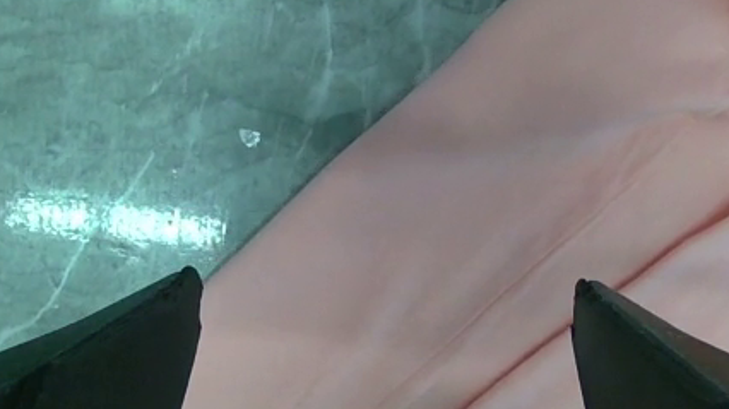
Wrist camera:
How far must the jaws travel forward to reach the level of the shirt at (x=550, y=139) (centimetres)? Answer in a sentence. The approach depth from the fingertips to the shirt at (x=550, y=139) is about 10.2 cm.
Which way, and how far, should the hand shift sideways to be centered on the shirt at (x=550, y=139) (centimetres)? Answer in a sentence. The left/right displacement of the shirt at (x=550, y=139) relative to the tool tip is 5.7 cm right.
